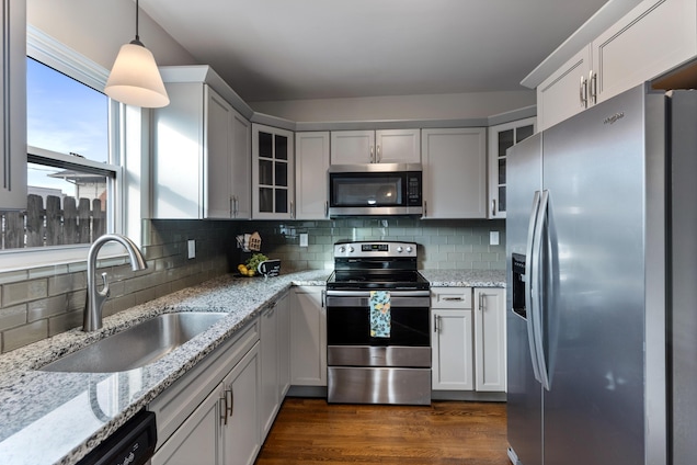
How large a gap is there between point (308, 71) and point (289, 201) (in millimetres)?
1023

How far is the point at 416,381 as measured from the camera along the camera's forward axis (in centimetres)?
234

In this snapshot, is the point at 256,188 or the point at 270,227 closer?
the point at 256,188

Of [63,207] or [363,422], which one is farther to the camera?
[363,422]

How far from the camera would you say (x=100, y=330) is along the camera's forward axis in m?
1.29

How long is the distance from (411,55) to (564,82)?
1.02 meters

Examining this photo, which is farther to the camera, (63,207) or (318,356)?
(318,356)

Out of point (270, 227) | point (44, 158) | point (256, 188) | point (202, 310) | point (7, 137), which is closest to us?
point (7, 137)

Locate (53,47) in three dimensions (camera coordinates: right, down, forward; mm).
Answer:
(-1194, -747, 1311)

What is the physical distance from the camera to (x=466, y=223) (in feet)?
9.68

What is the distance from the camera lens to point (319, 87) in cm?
277

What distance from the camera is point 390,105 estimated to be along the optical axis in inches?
117

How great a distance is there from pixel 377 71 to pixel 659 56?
68.1 inches

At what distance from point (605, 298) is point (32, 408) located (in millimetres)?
1566

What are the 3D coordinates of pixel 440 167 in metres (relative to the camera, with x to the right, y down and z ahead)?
(0.76, -0.54, 2.70)

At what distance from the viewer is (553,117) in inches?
68.1

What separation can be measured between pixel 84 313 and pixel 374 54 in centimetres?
219

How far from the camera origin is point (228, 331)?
1.27m

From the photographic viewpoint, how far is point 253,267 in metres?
2.64

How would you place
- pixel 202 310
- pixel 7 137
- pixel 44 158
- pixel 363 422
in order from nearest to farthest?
pixel 7 137
pixel 44 158
pixel 202 310
pixel 363 422

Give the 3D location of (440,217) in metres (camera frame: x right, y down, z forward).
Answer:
(0.76, -0.12, 2.70)

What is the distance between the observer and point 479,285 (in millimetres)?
2325

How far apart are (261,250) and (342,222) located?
813 mm
